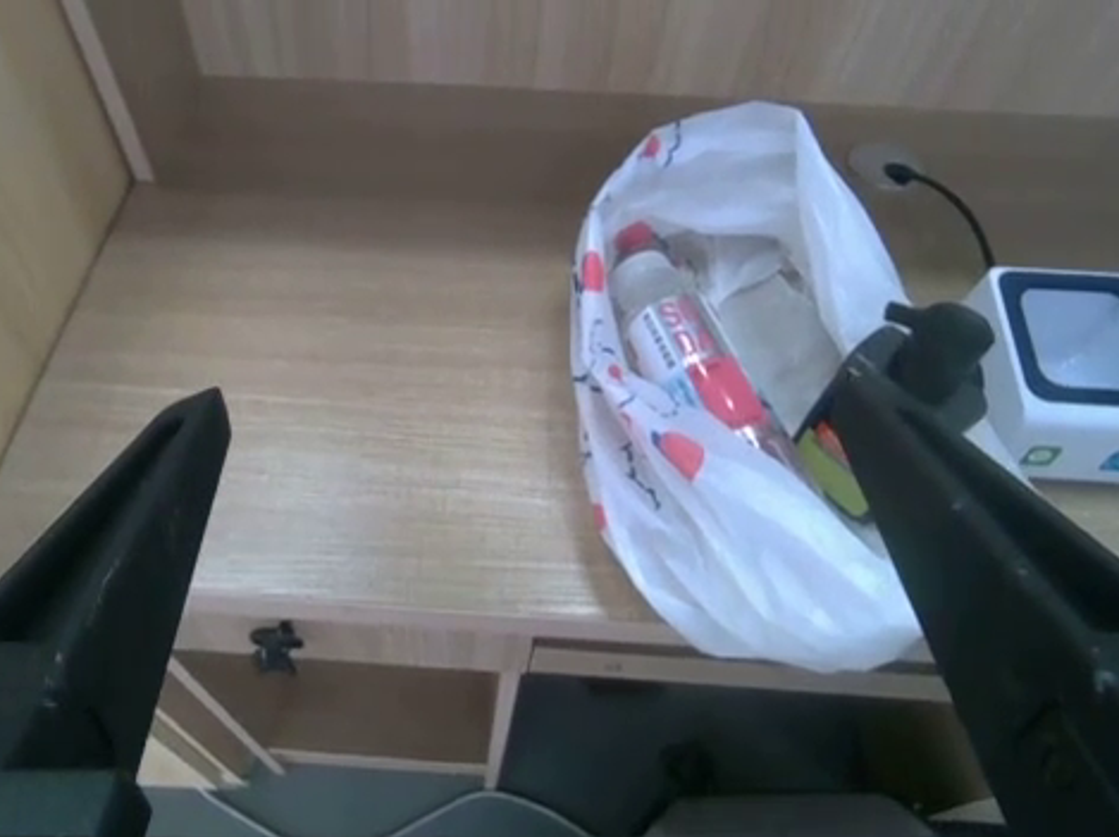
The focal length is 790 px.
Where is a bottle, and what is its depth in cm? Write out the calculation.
Position in the image: (681, 354)
Endpoints: (660, 383), (726, 344)
Size in the image = √((726 - 660)² + (383 - 344)²) = 77 px
Physical size ≈ 4.3 cm
Distance = focal length · physical size / size in the image = 790 · 4.3 / 77 = 44.1 cm
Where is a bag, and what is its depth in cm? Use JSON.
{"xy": [771, 583], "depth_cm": 34.8}
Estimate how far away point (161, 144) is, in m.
0.60
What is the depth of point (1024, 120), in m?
0.68
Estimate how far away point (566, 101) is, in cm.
66.7
